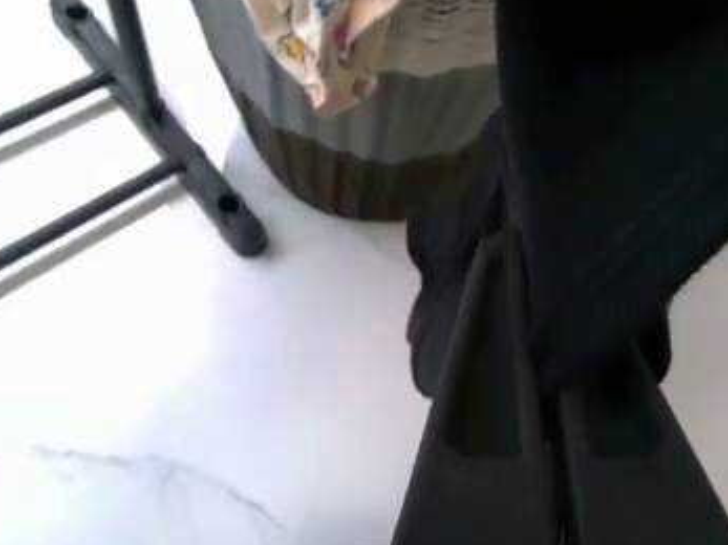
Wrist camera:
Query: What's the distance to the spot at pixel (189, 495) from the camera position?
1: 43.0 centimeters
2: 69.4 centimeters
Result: 2: 69.4 centimeters
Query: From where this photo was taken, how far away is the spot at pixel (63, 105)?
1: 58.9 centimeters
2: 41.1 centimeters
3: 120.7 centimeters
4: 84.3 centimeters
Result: 4: 84.3 centimeters
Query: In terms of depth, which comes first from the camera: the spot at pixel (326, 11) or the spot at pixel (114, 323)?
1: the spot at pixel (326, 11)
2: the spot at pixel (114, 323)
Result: 1: the spot at pixel (326, 11)
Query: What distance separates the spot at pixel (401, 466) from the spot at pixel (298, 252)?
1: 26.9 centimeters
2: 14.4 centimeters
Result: 1: 26.9 centimeters
